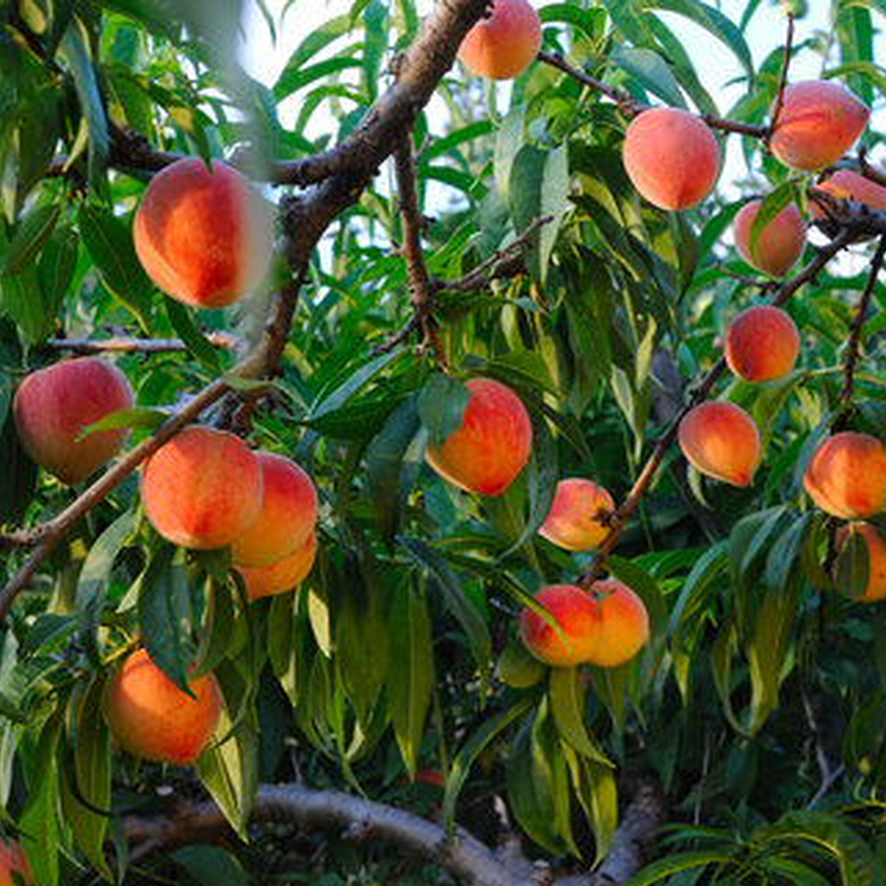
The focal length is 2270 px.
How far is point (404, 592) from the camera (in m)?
1.335
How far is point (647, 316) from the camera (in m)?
1.373
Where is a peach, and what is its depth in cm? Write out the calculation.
Location: (202, 233)
Endpoints: (169, 166), (235, 299)
Apparent size = sqrt((235 - 169)**2 + (299 - 166)**2) = 148 px
True size ~ 7.3 cm
Distance = focal length * true size / apparent size = 2270 * 7.3 / 148 = 112.0 cm
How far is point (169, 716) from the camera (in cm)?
120.0
